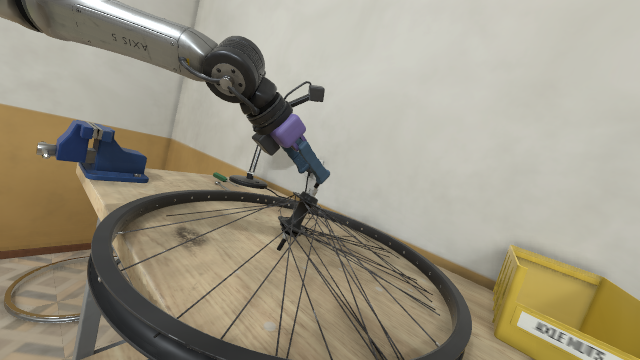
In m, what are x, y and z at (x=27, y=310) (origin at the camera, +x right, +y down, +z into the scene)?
(-1.406, 0.627, 1.115)

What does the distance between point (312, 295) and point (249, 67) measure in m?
0.328

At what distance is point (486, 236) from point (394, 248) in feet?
0.757

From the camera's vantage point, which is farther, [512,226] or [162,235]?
[512,226]

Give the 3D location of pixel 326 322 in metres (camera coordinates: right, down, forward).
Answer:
(0.008, 0.185, 0.301)

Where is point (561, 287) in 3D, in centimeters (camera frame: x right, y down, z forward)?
(50.7, 22.6, 48.7)

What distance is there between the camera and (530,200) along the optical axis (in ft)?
1.813

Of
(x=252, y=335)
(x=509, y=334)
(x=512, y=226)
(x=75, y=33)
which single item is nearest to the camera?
(x=252, y=335)

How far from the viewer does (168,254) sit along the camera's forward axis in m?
0.353

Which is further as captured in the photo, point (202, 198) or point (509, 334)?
point (202, 198)

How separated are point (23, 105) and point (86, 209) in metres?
0.695

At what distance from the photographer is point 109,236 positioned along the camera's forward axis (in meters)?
0.302

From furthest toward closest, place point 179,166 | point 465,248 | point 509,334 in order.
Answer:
point 179,166 → point 465,248 → point 509,334

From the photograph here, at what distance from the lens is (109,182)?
0.585m

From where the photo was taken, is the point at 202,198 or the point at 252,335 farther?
the point at 202,198

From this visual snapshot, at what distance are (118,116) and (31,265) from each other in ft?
3.376

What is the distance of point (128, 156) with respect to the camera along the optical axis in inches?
25.31

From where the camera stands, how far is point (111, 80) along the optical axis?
152.4 centimetres

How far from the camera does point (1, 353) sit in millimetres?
919

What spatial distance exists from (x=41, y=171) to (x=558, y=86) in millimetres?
2405

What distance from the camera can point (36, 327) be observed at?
105.0cm

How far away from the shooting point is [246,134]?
126.2cm

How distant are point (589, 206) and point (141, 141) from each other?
230.4 cm
